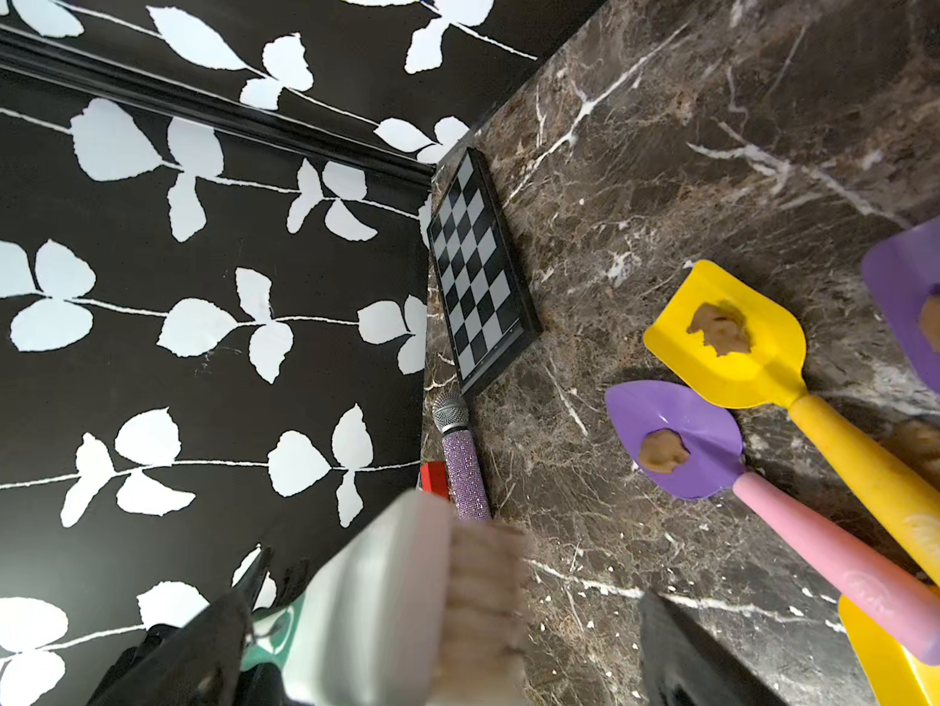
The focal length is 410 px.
The gripper's vertical error to the square purple trowel at <913, 269>, expressed in its own frame, is 4.5 cm up.
The gap between the jaw tips and the yellow trowel at <913, 522> is about 21.7 cm.
In this image, the square purple trowel at <913, 269> sits on the gripper's right.
For the fingertips to be even with the square purple trowel at <913, 269>, the arm must advance 12.8 cm.
